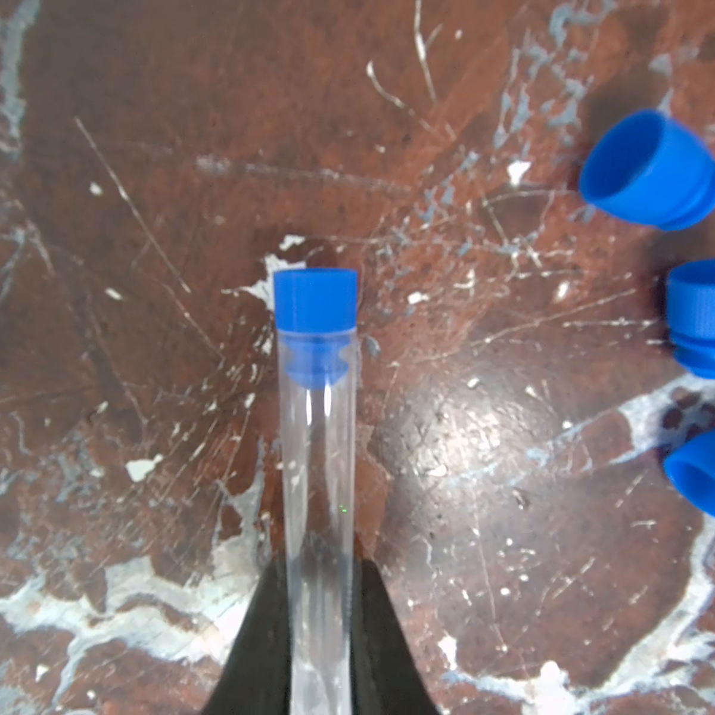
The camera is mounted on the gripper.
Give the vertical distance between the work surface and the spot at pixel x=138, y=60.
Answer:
0.0 centimeters
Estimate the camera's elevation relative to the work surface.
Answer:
8.4 centimeters
